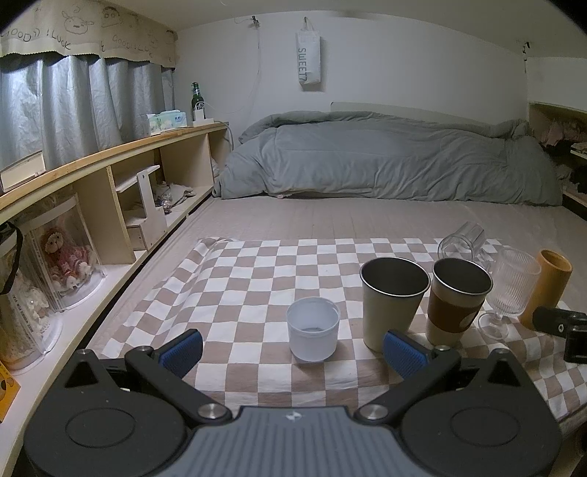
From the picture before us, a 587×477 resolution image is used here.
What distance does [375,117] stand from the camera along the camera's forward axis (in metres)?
1.25

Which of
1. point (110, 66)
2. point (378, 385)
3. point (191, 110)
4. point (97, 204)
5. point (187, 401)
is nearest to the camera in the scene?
point (187, 401)

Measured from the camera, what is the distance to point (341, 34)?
3.463 feet

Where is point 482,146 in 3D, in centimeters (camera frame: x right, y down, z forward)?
(103.9, -66.4, 112.3)

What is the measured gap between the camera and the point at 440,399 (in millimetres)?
59

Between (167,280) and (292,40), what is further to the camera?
(292,40)

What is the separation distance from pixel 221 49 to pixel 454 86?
4.421 ft

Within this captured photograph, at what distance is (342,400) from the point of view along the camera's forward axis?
286 mm

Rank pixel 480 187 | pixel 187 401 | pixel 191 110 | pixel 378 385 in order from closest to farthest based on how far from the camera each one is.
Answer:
1. pixel 187 401
2. pixel 378 385
3. pixel 480 187
4. pixel 191 110

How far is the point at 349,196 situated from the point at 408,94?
783 mm

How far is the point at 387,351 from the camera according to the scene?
5.32 inches

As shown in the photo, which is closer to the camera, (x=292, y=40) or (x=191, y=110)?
(x=292, y=40)

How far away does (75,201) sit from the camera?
43.8 centimetres

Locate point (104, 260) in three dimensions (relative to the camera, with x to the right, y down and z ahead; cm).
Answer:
(-49.2, -1.8, 59.8)

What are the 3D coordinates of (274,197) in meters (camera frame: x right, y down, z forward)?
(-0.074, -0.297, 1.131)

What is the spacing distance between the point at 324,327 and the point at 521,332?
33.4 centimetres

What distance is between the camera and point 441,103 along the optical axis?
1.21 metres

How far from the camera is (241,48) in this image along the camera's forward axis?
111.6 centimetres

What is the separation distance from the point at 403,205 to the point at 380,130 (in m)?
0.44

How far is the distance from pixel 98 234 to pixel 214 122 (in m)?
0.92

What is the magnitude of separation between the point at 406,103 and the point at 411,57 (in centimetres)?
29.5

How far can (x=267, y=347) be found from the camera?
13.97 inches
